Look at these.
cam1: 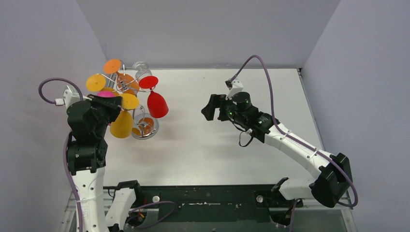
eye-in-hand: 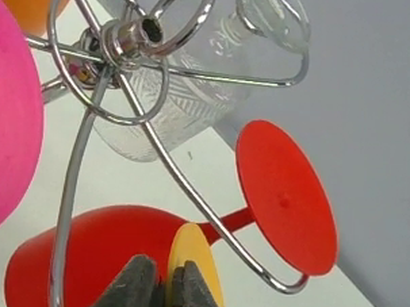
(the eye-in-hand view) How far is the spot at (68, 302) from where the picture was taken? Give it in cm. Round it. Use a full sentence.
The range from the camera to the spot at (68, 302) is 29 cm.
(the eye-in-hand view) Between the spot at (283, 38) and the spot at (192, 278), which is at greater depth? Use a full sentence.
Measured from the camera, the farther of the spot at (283, 38) and the spot at (192, 278) is the spot at (283, 38).
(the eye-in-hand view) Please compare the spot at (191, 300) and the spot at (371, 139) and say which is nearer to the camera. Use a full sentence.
The spot at (191, 300) and the spot at (371, 139) differ in depth, and the closer of them is the spot at (191, 300).
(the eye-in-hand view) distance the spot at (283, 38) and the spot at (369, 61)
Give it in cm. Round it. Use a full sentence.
The distance separating the spot at (283, 38) and the spot at (369, 61) is roughly 46 cm.
